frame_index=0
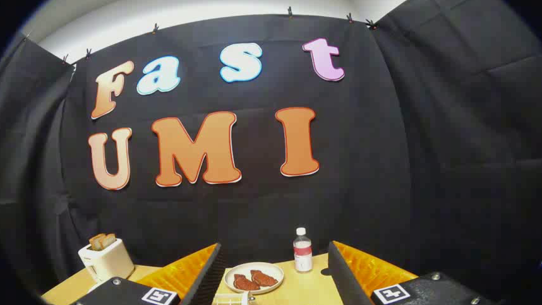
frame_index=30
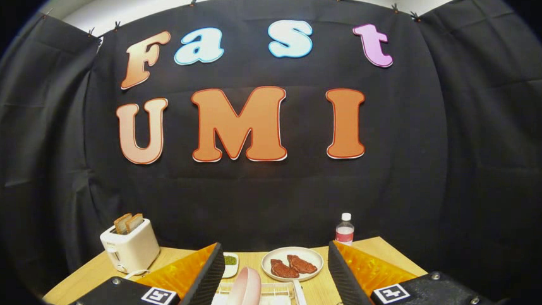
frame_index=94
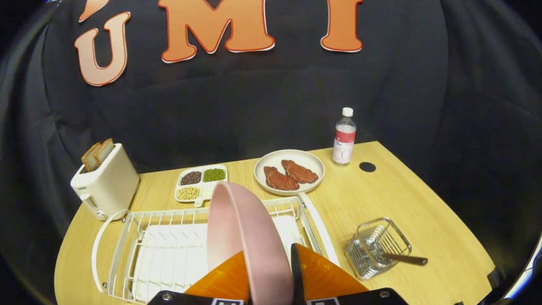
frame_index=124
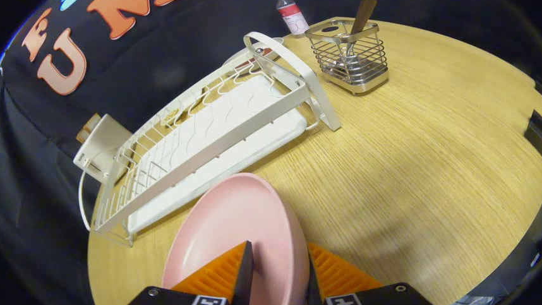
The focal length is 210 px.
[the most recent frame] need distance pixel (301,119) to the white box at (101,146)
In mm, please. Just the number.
494
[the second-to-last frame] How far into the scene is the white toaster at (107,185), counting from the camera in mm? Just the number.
368
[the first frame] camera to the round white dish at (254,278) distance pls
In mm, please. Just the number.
522
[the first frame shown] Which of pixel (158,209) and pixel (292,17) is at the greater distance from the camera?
pixel (292,17)
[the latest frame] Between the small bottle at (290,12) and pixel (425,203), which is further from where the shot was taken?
small bottle at (290,12)
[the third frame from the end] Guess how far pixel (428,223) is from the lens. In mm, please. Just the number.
648
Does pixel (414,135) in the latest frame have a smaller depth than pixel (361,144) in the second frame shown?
Yes.
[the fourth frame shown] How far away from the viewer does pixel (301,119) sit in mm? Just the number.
224
